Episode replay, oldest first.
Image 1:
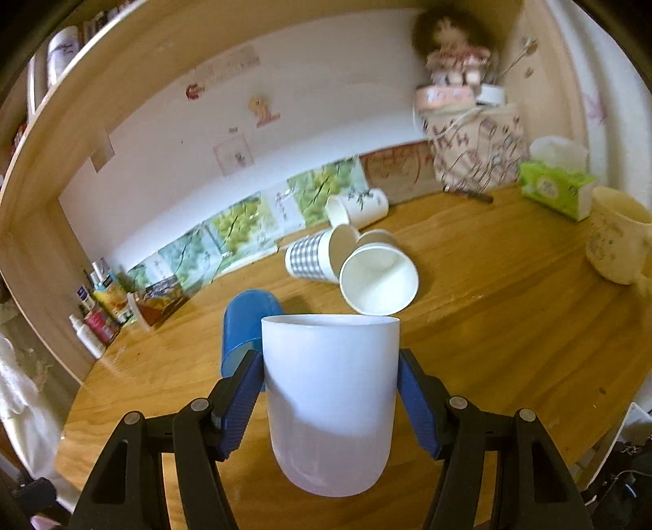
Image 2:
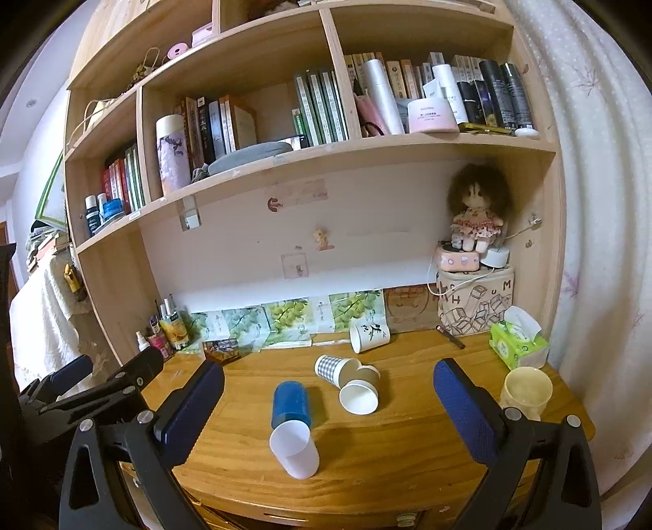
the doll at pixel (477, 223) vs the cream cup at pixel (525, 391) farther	The doll
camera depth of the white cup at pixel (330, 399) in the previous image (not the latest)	86 millimetres
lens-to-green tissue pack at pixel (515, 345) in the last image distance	398 millimetres
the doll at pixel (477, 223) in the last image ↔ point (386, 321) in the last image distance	378 millimetres
